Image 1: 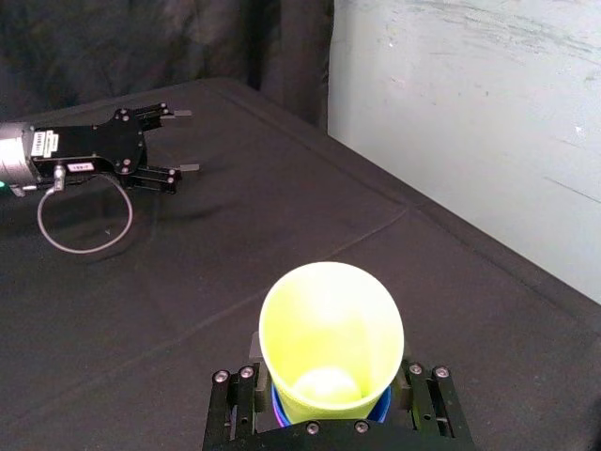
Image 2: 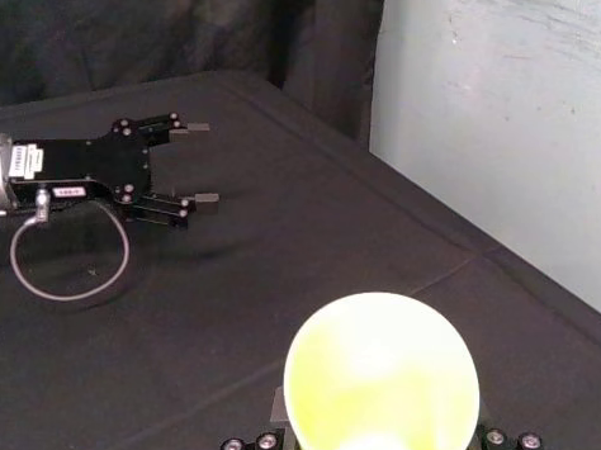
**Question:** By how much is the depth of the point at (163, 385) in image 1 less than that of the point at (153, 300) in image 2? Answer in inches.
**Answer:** 5.8 inches

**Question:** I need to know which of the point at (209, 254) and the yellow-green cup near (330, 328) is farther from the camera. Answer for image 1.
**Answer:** The point at (209, 254)

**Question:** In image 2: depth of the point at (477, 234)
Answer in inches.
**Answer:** Around 20.1 inches

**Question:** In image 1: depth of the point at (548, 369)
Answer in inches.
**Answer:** Around 11.8 inches

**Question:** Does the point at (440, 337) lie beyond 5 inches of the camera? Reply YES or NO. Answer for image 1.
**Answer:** YES

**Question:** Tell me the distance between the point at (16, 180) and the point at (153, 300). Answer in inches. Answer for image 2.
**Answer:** Around 5.5 inches

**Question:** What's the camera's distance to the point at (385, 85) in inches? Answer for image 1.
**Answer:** Around 32.5 inches

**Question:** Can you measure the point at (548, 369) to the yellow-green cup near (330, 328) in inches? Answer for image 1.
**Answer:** Around 9.2 inches

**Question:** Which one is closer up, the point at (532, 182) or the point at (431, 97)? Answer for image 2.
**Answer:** The point at (532, 182)

